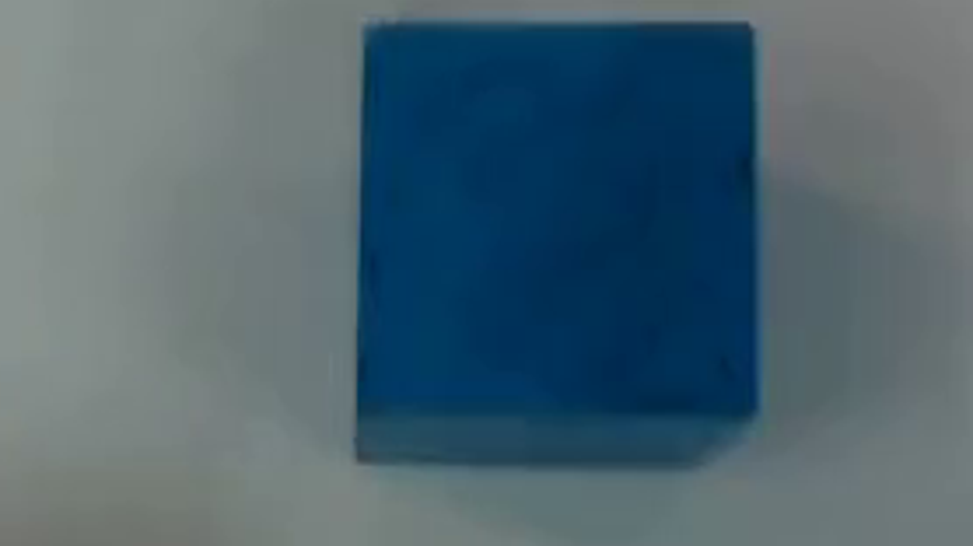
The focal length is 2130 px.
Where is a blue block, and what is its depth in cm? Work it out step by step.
Location: (561, 176)
Opposite edges: (362, 245), (757, 245)
Apparent size = 757 − 362 = 395 px
Physical size ≈ 4.8 cm
Depth = focal length × physical size / apparent size = 2130 × 4.8 / 395 = 25.9 cm
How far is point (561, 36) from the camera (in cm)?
26.1
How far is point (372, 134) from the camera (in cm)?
26.1
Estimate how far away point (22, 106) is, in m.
0.314
